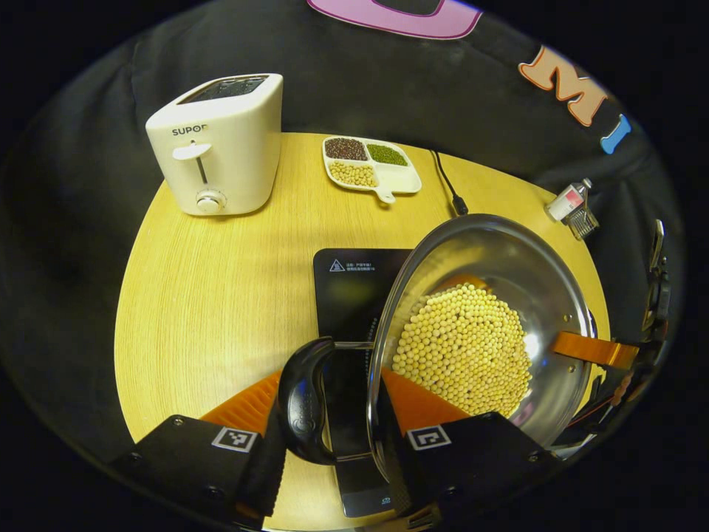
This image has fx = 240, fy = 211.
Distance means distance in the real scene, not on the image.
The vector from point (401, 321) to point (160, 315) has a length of 220 millimeters.
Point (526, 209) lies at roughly 374 millimeters from the camera.
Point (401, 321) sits 171 millimeters from the camera.
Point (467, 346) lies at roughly 177 millimeters from the camera.
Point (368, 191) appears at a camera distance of 297 millimeters.
